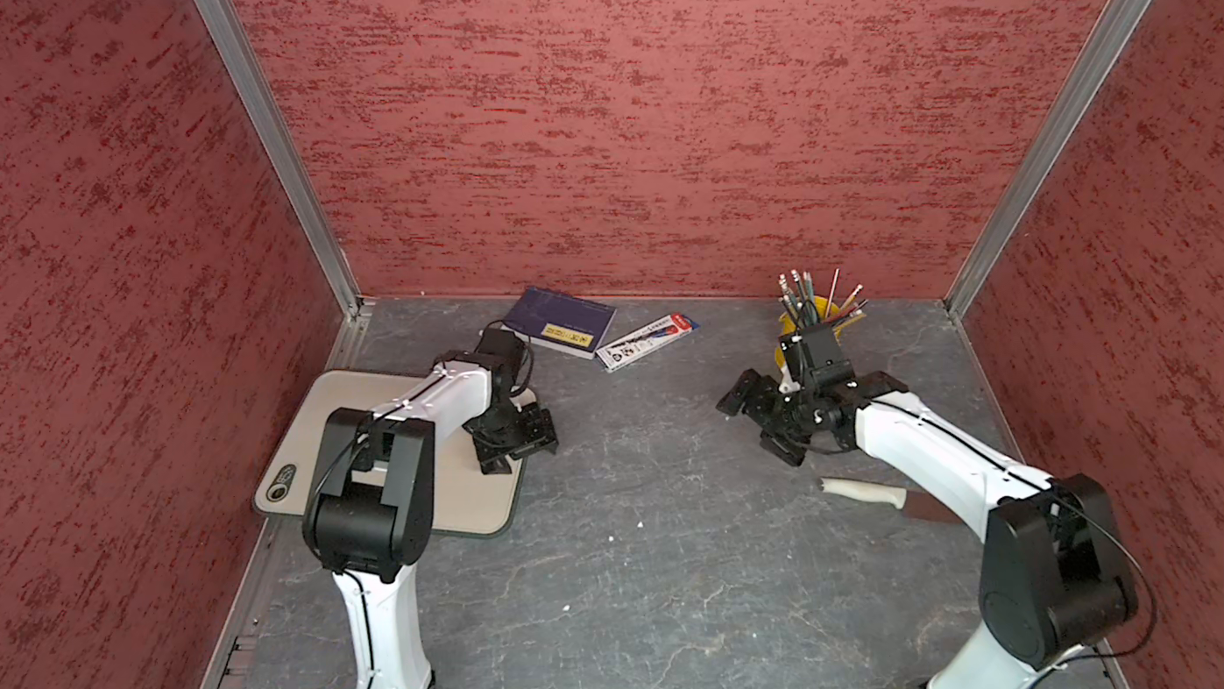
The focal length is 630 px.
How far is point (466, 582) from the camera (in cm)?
88.8
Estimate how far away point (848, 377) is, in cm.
72.6
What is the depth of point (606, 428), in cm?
105.2
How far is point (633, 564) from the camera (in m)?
0.905
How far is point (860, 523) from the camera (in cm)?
95.4
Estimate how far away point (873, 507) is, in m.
0.965
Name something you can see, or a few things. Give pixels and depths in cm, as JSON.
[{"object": "white red pen package", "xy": [661, 332], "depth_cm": 116.2}]
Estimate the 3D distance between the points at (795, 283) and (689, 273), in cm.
23.3
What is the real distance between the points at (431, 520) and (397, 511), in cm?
5.8
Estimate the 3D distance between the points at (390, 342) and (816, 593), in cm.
83.9
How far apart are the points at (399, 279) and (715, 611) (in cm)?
84.4
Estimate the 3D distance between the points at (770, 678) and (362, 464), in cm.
57.7
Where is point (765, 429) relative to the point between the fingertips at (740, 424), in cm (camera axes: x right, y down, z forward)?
1.3, -0.5, -10.2
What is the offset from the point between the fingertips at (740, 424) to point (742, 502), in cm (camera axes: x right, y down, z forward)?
1.1, 12.4, 4.6
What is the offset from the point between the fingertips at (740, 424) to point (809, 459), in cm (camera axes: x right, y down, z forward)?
12.5, 6.5, 9.0
